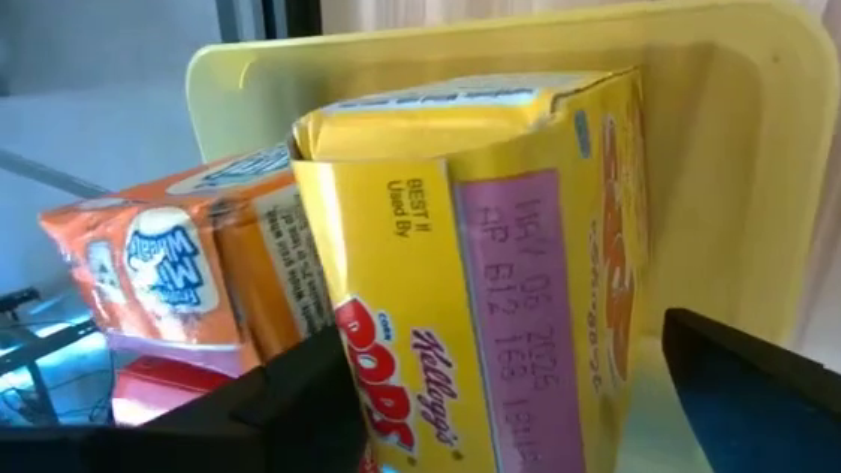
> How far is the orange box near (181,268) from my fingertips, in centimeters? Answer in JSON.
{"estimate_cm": 7.2}
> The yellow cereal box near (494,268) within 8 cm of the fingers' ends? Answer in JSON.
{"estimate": true}
